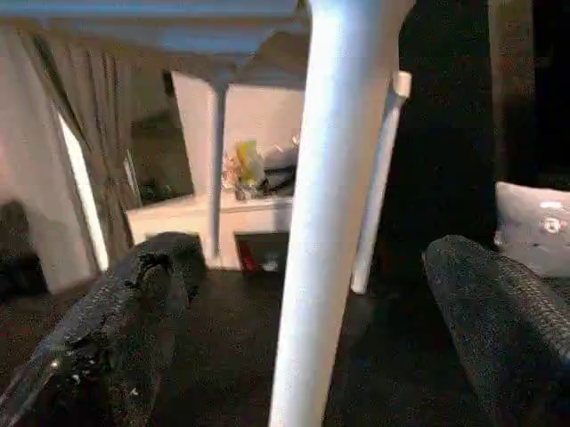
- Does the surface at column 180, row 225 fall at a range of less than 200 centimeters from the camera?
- yes
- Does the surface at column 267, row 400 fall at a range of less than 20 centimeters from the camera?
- no
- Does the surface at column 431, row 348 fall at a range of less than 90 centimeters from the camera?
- yes
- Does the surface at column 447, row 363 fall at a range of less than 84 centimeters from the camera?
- yes
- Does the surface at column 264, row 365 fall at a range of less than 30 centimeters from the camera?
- no
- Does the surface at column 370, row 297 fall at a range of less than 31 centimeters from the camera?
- no
